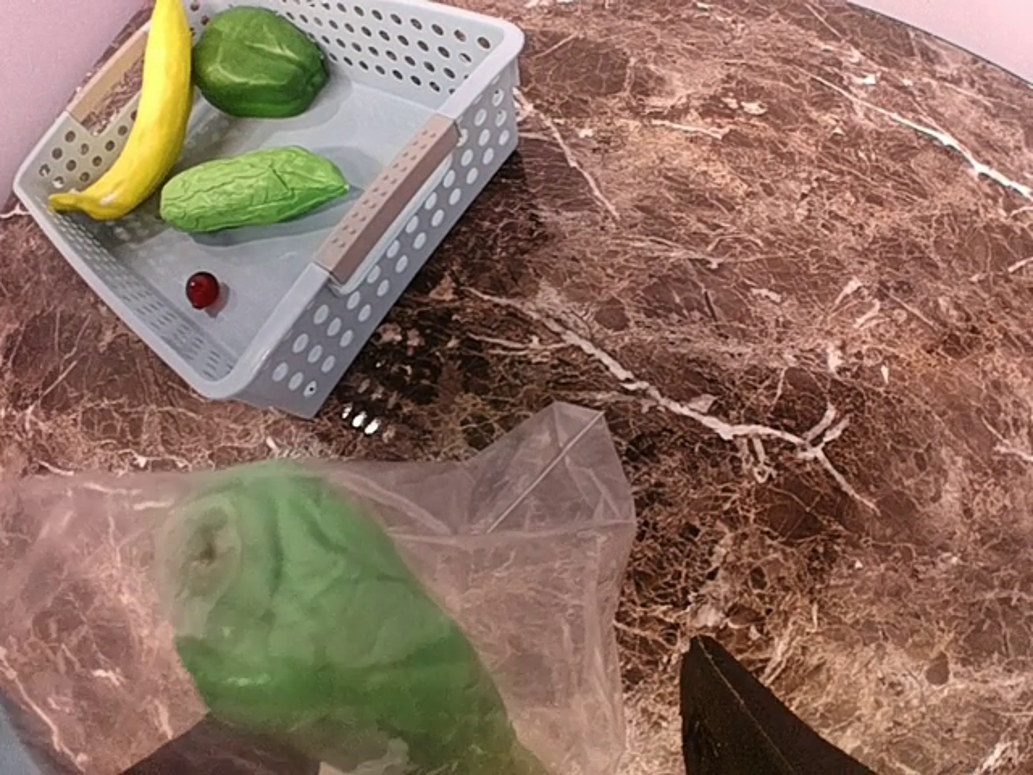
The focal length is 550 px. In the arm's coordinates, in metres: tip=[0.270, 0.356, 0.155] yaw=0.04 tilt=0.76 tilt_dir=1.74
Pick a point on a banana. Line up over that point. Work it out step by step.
Banana: pixel (155, 141)
Going straight down, the gripper lands at: (544, 605)
Offset right in the image: about -0.227 m
Offset up in the image: about 0.252 m
Image right, in the arm's axes = (cos(yaw), sin(yaw)) = (cos(0.04), sin(0.04)) = (0.999, 0.040)
Image up, in the arm's axes = (-sin(yaw), cos(yaw)) = (-0.040, 0.999)
Move = offset right * image right + offset up * image up = -0.227 * (0.999, 0.040) + 0.252 * (-0.040, 0.999) = (-0.237, 0.243) m
New position = tip + move = (0.270, 0.356) + (-0.237, 0.243) = (0.033, 0.599) m
Distance to move = sqrt((-0.237)^2 + 0.243^2) = 0.339 m
Lined up before the move (within 0.02 m)? 0.339 >= 0.02, so no
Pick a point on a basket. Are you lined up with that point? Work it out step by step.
Basket: pixel (349, 254)
Going straight down, the gripper lands at: (544, 605)
Offset right in the image: about -0.064 m
Offset up in the image: about 0.128 m
Image right, in the arm's axes = (cos(yaw), sin(yaw)) = (cos(0.04), sin(0.04)) = (0.999, 0.040)
Image up, in the arm's axes = (-sin(yaw), cos(yaw)) = (-0.040, 0.999)
Move = offset right * image right + offset up * image up = -0.064 * (0.999, 0.040) + 0.128 * (-0.040, 0.999) = (-0.069, 0.125) m
New position = tip + move = (0.270, 0.356) + (-0.069, 0.125) = (0.201, 0.481) m
Distance to move = sqrt((-0.069)^2 + 0.125^2) = 0.143 m
Lined up (within 0.02 m)? 0.143 >= 0.02, so no
